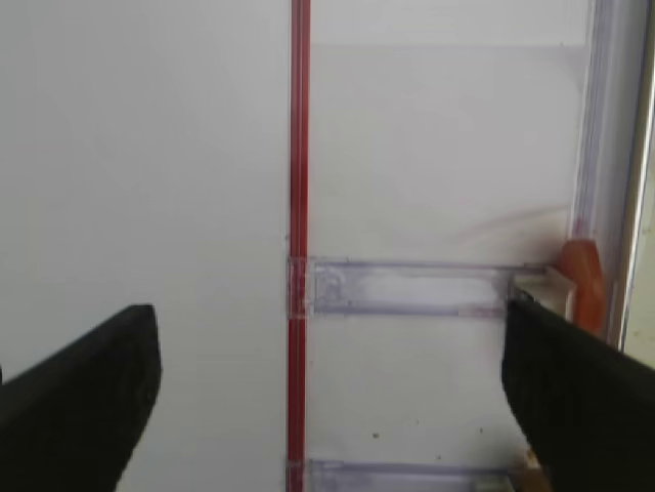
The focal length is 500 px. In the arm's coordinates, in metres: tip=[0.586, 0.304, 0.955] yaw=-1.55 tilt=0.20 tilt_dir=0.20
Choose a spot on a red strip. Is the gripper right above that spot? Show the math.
Red strip: at (294, 435)
Where the gripper would land: (338, 217)
Offset right in the image ≈ -0.030 m
Offset up in the image ≈ -0.144 m
Image right, in the arm's axes = (cos(yaw), sin(yaw)) = (cos(-1.55), sin(-1.55)) = (0.021, -1.000)
Image up, in the arm's axes = (-sin(yaw), cos(yaw)) = (1.000, 0.021)
Move = offset right * image right + offset up * image up = -0.030 * (0.021, -1.000) + (-0.144) * (1.000, 0.021) = (-0.145, 0.027) m
New position = tip + move = (0.586, 0.304) + (-0.145, 0.027) = (0.441, 0.331) m
Distance to move = sqrt((-0.145)^2 + 0.027^2) = 0.147 m
Lined up (within 0.02 m)? 0.147 >= 0.02, so no
